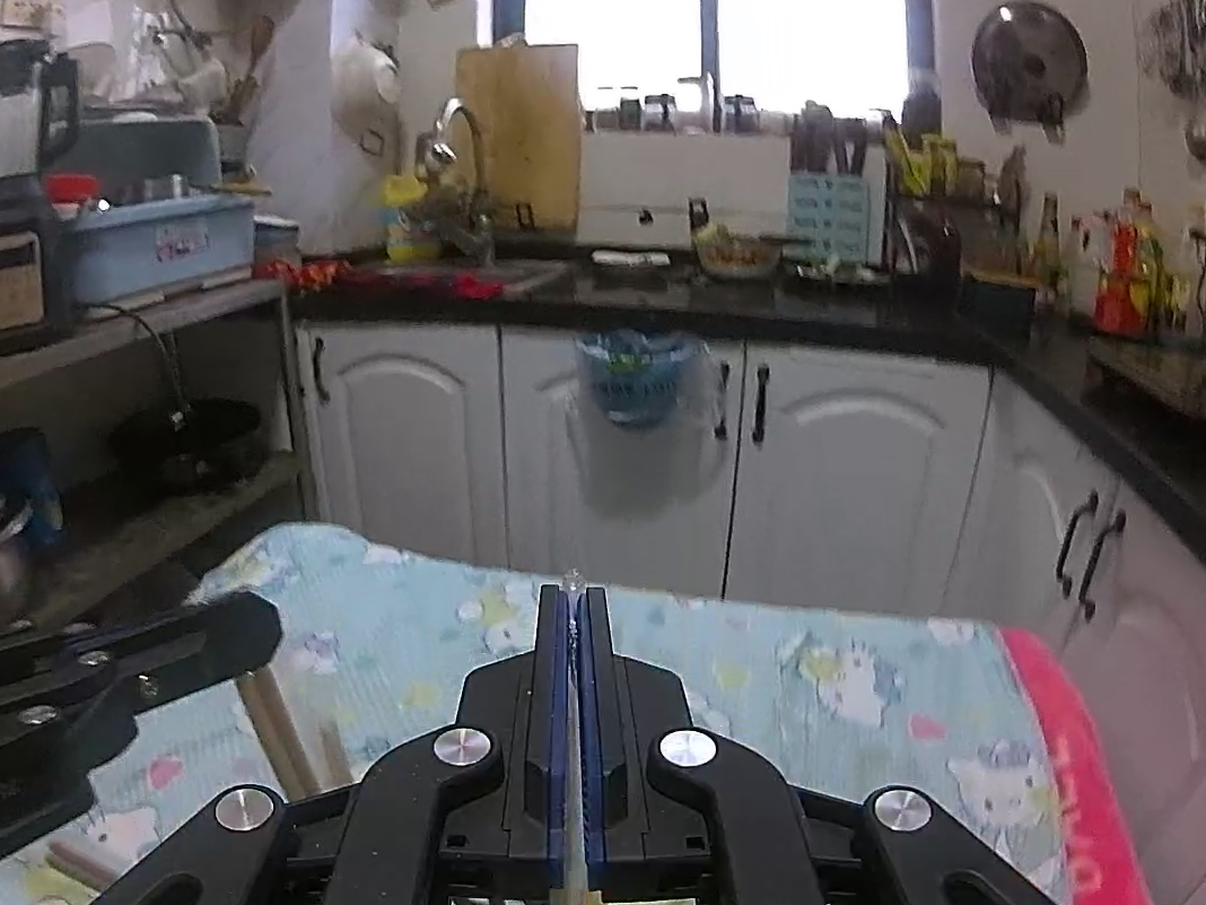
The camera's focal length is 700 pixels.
The width of the basket at (635, 372) is 5.5 in.
